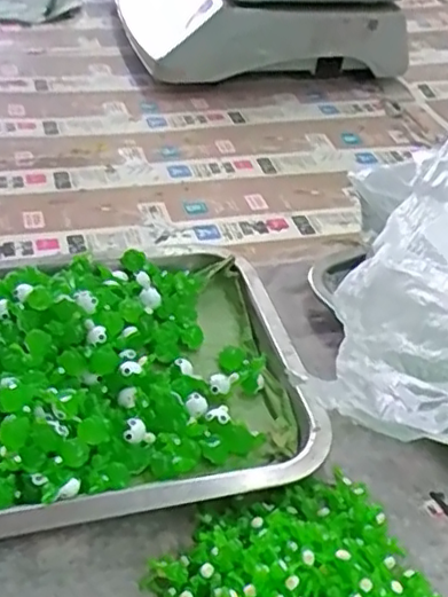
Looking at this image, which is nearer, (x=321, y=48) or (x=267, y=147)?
(x=267, y=147)

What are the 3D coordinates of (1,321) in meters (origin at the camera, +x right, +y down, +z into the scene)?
(-0.139, 0.014, 0.427)

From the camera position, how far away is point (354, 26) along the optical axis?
0.74 m

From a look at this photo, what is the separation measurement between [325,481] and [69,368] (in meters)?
0.17

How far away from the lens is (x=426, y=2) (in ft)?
3.40

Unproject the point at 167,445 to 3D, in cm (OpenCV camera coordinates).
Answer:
(-3.1, 8.2, 38.1)

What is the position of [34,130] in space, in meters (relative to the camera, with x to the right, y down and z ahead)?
(-0.183, -0.163, 0.666)

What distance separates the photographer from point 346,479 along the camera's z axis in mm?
386

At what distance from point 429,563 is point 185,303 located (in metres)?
0.22

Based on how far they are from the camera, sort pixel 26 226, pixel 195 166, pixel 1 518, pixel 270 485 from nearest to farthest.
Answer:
pixel 1 518 < pixel 270 485 < pixel 26 226 < pixel 195 166

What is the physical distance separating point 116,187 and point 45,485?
0.32 m

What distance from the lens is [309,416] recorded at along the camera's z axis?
15.72 inches

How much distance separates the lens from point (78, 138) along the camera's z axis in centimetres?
66.5

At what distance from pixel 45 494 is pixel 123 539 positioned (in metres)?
0.05

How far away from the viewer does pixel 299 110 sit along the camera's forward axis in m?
0.74

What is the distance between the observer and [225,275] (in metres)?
0.50

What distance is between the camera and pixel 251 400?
1.406 feet

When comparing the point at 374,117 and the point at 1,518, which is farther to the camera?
the point at 374,117

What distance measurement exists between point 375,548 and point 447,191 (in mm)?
191

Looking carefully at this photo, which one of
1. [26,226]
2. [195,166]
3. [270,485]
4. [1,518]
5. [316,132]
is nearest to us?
[1,518]

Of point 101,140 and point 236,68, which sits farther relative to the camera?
point 236,68

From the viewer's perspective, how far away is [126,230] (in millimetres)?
558

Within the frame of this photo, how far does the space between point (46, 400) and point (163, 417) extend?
0.07 m
